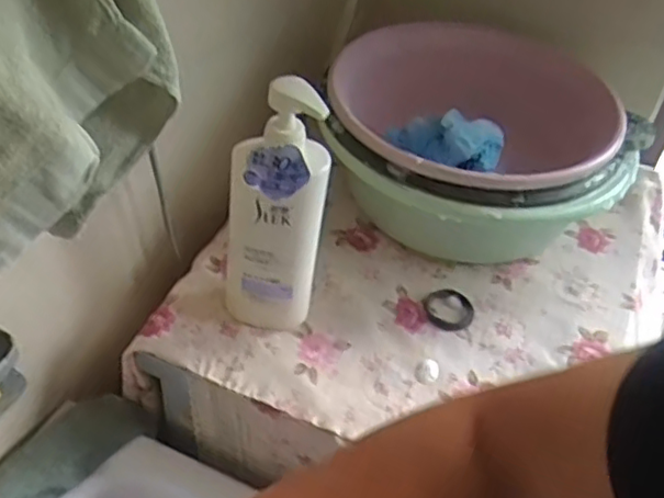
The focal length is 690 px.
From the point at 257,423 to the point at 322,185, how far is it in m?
0.238

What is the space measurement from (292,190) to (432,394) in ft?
0.823

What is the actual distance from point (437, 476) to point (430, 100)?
0.822 metres

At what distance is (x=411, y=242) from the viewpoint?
81.4 cm

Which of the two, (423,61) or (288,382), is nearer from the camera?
(288,382)

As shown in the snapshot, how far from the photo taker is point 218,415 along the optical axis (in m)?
0.688

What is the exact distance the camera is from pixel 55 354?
2.354 ft

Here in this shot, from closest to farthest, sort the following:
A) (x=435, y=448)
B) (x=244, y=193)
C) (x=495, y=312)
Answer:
(x=435, y=448)
(x=244, y=193)
(x=495, y=312)

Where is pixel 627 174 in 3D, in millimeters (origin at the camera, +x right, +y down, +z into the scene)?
(341, -86, 796)

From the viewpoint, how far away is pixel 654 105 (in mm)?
1134

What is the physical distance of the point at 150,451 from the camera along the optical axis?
2.320 feet

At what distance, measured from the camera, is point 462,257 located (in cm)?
80.2

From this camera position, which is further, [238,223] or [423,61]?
[423,61]

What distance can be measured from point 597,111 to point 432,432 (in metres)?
0.742

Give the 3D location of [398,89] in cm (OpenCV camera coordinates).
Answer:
(10.1, -24.2, 104.8)

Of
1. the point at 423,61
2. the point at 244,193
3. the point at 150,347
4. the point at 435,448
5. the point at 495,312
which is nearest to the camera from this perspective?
the point at 435,448

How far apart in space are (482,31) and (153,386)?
619 millimetres

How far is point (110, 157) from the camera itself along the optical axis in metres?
0.481

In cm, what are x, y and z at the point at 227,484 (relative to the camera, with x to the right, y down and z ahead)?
(-10.5, 23.8, 70.3)

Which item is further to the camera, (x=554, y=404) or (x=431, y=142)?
(x=431, y=142)

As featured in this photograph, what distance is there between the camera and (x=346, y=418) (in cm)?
65.1

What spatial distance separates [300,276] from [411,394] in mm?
160

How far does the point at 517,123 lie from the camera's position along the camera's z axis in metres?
0.998
